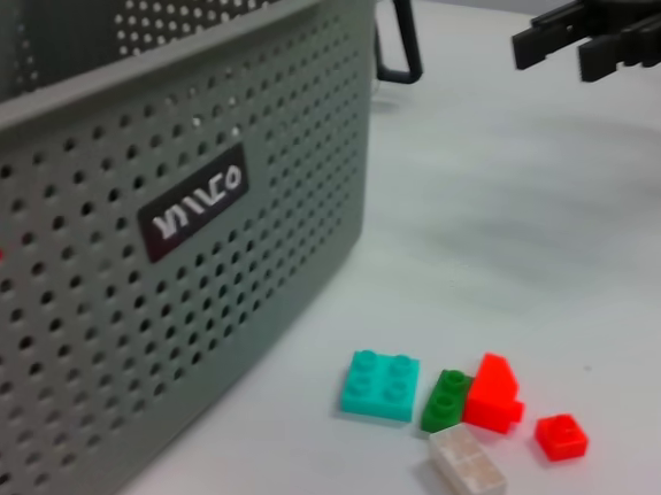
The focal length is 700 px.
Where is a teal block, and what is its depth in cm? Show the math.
Pixel: (379, 387)
Edges: (347, 379), (416, 390)
Span in the image = √((416 - 347)² + (390 - 379)²) = 70 px
Actual span ≈ 3.1 cm
Depth = focal length × actual span / span in the image = 700 × 3.1 / 70 = 31.0 cm
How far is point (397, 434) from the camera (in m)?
0.30
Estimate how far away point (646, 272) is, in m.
0.40
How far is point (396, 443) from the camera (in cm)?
29.6
